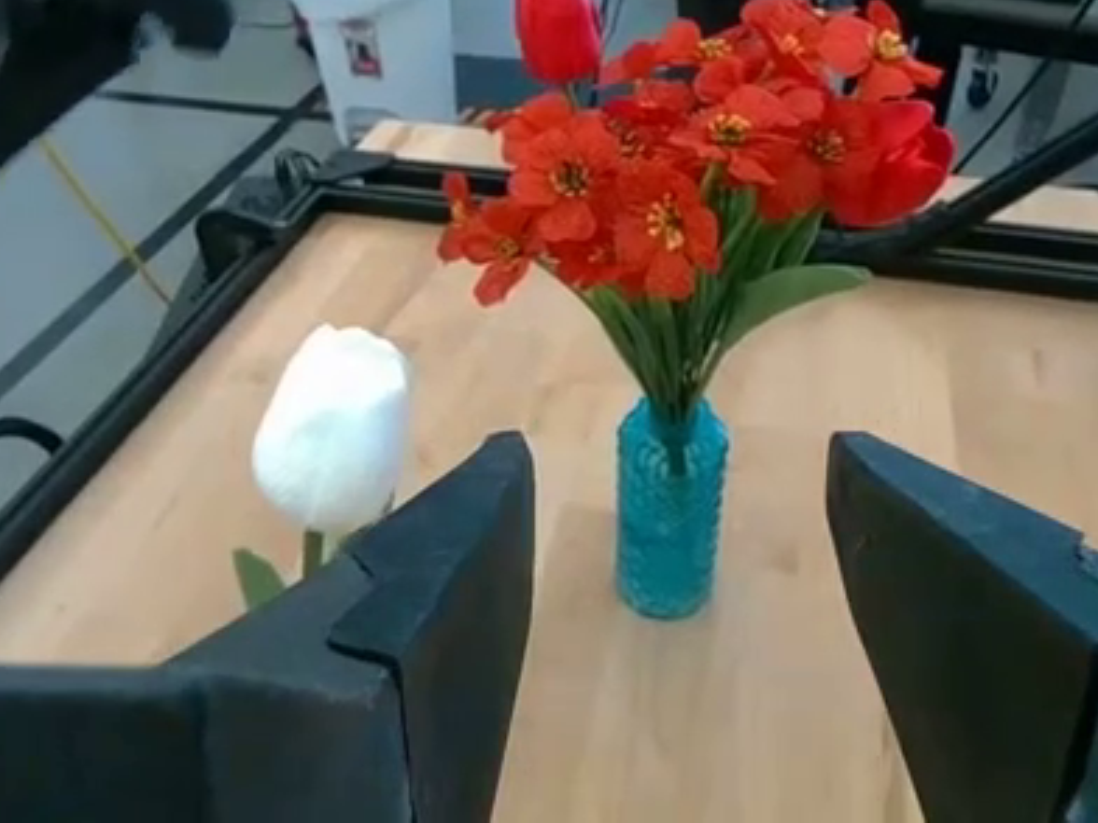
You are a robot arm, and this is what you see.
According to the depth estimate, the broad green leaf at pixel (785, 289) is thirty-four centimetres from the camera.
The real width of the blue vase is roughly five centimetres.
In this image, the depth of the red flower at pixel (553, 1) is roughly thirty-three centimetres.
